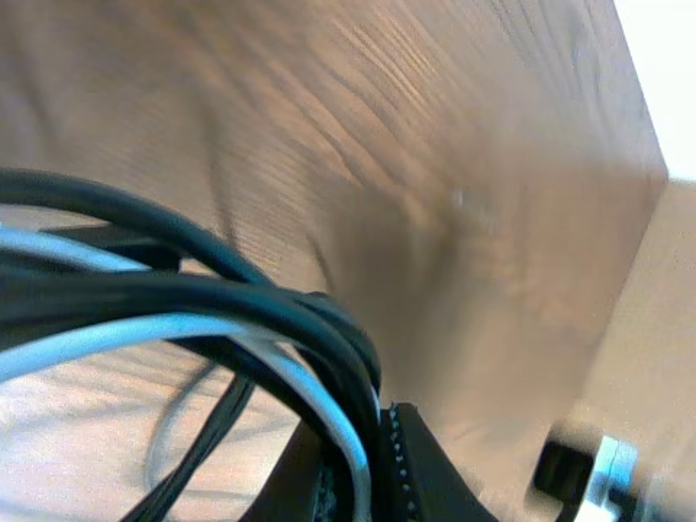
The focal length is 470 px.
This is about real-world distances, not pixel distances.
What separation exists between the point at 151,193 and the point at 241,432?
178mm

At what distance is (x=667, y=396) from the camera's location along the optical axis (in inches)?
27.71

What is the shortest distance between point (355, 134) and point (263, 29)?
3.68 inches

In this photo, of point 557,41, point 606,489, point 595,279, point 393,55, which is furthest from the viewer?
point 595,279

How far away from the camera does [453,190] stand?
0.419 m

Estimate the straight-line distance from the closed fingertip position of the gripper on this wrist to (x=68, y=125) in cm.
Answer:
20.2

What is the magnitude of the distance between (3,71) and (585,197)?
2.011 feet

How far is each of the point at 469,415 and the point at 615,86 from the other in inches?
17.69

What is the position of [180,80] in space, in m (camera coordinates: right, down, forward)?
(-0.087, -0.094, 0.244)

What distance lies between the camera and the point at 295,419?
362 millimetres

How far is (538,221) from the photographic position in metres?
0.540

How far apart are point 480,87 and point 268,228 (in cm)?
23.5

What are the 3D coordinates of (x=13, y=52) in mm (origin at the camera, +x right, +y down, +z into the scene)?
(-141, -88, 198)

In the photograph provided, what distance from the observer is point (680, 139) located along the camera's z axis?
71.0 cm

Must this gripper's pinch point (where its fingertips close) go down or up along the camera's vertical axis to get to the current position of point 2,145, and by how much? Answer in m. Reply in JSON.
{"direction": "up", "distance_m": 0.084}

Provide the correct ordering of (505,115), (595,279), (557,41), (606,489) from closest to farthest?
(606,489), (505,115), (557,41), (595,279)

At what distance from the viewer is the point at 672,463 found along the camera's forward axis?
26.56 inches

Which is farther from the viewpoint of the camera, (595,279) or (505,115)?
(595,279)

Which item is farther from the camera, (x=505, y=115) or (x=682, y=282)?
(x=682, y=282)

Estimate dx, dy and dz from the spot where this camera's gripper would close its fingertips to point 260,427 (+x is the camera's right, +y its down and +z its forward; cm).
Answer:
(-6.4, 8.6, 24.6)

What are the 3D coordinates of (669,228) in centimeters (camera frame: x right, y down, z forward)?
(53.8, -5.5, 77.5)

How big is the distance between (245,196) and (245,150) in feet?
0.090

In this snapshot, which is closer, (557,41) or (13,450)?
(13,450)

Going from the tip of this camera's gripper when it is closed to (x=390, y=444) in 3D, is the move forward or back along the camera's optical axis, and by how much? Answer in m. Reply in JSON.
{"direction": "back", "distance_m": 0.021}

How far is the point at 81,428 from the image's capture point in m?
0.257

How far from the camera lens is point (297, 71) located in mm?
287

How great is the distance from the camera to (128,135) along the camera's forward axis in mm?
235
